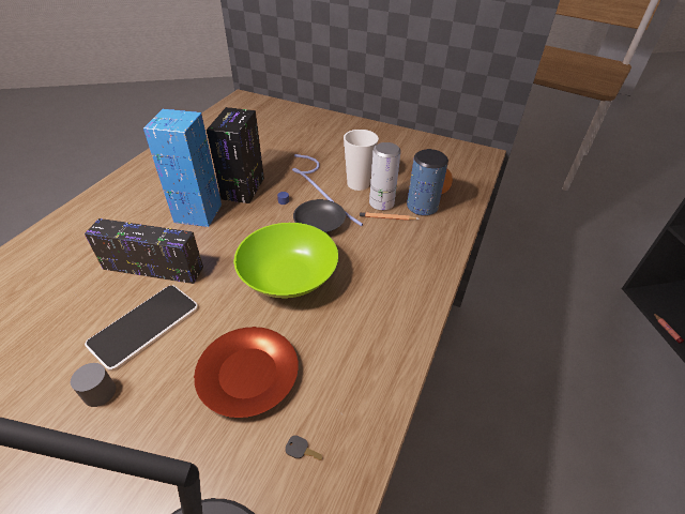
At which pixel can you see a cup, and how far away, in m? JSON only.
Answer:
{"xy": [359, 157], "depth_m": 0.901}

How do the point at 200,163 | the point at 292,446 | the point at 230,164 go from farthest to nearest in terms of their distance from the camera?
the point at 230,164 → the point at 200,163 → the point at 292,446

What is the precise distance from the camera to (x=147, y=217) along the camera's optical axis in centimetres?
88.7

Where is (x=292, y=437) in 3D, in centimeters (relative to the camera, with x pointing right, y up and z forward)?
(-6.5, -23.4, 57.0)

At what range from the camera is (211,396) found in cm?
59.9

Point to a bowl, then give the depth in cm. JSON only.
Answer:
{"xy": [320, 214], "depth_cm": 89.8}

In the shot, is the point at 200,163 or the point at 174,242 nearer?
the point at 174,242

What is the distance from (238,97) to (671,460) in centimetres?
155.8

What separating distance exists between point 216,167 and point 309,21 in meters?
0.50

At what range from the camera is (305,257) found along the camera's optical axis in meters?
0.81

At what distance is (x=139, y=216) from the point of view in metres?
0.89

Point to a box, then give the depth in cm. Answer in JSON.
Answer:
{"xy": [146, 250], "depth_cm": 72.1}

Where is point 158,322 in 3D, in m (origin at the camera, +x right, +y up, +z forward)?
(-0.289, -0.104, 0.691)

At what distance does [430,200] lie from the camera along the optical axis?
2.876 feet

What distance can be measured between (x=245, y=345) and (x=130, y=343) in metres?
0.17

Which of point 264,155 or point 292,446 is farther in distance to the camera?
point 264,155

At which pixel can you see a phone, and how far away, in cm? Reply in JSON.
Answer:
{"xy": [140, 327], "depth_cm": 68.4}

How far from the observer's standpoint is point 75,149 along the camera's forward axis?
7.285 ft

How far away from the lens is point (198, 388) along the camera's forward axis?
605 mm

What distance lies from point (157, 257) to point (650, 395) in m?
1.41

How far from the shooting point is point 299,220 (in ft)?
2.87
